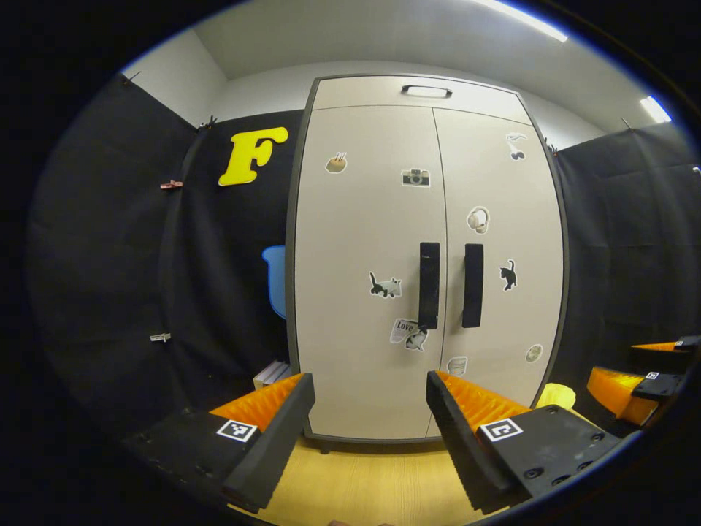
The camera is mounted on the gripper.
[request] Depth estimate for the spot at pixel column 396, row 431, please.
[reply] About 36.8 cm from the camera.
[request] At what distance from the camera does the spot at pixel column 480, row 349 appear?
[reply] Somewhere near 34.0 cm.
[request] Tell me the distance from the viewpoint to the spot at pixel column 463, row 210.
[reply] Depth: 35.4 cm.
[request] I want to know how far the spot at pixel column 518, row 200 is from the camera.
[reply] About 33.4 cm from the camera.
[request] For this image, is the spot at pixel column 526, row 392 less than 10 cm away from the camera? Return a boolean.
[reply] False
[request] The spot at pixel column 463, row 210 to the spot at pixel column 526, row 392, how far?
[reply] ~44.6 cm
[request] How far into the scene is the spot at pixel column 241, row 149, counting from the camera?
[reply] I'd estimate 84.1 cm.
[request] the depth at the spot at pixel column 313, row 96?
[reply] 41.3 cm, roughly.
